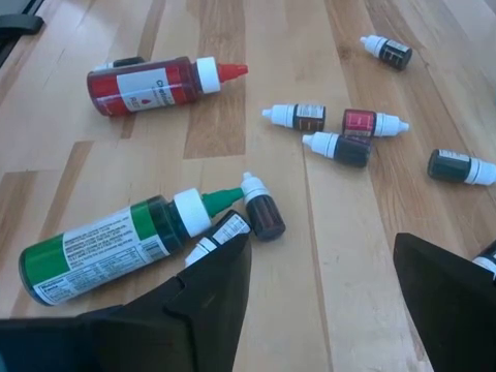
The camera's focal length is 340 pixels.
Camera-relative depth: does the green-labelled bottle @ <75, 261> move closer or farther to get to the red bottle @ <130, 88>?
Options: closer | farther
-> farther
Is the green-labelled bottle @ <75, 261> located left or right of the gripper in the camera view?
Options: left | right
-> left
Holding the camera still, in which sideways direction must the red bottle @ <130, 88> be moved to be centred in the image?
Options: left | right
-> right
